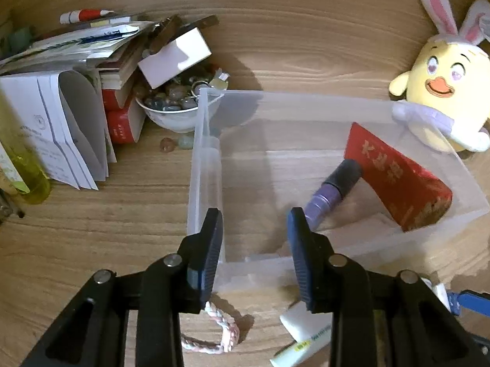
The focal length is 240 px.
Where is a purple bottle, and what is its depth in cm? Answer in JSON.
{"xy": [339, 183], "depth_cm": 21.1}
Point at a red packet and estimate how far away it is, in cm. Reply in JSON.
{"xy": [415, 197], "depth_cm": 17.4}
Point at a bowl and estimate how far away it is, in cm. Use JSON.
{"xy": [181, 121], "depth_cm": 24.0}
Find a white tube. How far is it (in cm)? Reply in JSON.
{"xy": [298, 352], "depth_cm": 11.9}
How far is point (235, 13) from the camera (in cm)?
26.1
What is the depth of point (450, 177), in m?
0.20
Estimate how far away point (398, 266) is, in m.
0.18
